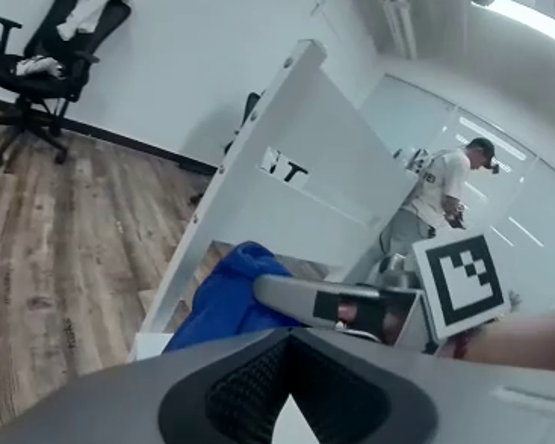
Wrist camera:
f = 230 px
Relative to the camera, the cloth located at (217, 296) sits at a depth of 0.2 m.
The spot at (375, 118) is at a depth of 2.7 m.
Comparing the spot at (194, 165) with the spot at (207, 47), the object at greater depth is the spot at (194, 165).
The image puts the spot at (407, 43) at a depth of 2.2 m.
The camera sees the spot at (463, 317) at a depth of 0.1 m.
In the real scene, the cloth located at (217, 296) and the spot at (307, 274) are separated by 1.7 m, point to point.
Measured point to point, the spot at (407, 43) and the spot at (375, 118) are 1.1 m apart.
